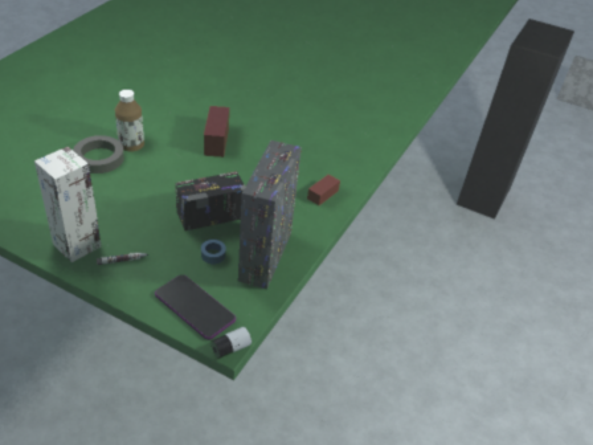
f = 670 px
[request] i need the depth for the box at 209,200
[reply] 131 centimetres
[request] Would the battery at 230,342 be more than 50 centimetres from the camera in this shot? (Y/N)
[reply] Y
[request] How far away does the block at 216,131 sit from the point where this was shot?
[reply] 151 centimetres
[request] Compute the depth of the spot at 393,310 in camera coordinates.
[reply] 230 centimetres
[request] How far back from the lens is the spot at 319,195?
[reply] 142 centimetres
[request] Quick one: depth of the spot at 195,227?
[reply] 134 centimetres
